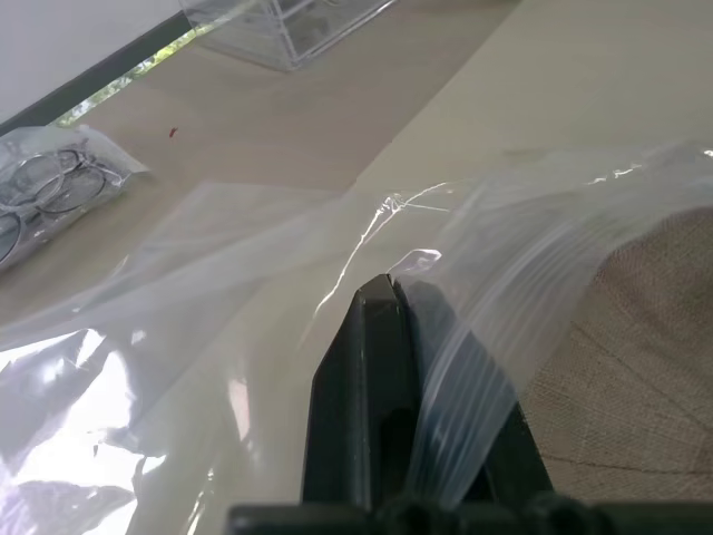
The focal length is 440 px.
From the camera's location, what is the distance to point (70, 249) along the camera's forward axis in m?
0.318

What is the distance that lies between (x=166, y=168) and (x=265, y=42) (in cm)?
16.2

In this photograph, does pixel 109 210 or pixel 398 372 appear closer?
pixel 398 372

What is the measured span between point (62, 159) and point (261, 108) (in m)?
0.164

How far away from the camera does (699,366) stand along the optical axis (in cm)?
11.1

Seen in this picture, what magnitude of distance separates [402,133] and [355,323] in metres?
0.247

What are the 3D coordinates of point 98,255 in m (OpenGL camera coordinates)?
(-0.181, 0.010, -0.306)

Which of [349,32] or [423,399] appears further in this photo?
[349,32]

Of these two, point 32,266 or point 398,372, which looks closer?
point 398,372

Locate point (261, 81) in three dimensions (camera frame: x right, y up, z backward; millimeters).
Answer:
(-90, 178, -413)

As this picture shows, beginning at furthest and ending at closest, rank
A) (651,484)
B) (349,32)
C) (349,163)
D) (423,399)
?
(349,32) → (349,163) → (651,484) → (423,399)

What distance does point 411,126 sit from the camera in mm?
299

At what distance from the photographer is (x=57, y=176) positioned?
33.9 cm

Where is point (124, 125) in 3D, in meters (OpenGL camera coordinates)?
(-0.228, 0.143, -0.426)

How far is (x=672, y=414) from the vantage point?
0.352ft

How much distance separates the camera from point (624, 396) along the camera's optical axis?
0.111 metres

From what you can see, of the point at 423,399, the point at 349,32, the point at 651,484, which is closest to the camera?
the point at 423,399

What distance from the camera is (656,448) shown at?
0.105 meters

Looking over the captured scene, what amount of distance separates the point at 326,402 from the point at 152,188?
12.63 inches

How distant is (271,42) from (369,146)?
7.33 inches

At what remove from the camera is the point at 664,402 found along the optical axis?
10.9 cm

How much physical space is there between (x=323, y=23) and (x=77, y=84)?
0.431 meters

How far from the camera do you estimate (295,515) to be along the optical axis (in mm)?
45
